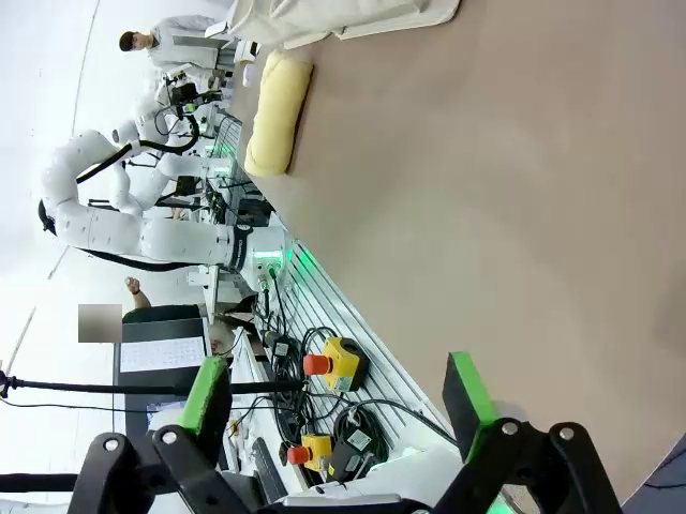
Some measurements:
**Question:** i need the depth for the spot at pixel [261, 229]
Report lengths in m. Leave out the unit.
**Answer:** 1.073

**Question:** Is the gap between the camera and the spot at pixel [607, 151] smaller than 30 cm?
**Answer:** Yes

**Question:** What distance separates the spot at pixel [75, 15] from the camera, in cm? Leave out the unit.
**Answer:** 308.5

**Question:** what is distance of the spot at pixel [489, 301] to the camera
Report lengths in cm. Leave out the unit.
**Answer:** 26.9

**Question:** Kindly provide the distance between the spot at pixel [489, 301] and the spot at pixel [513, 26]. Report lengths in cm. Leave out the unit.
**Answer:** 21.7

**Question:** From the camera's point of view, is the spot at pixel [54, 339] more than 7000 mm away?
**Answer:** No

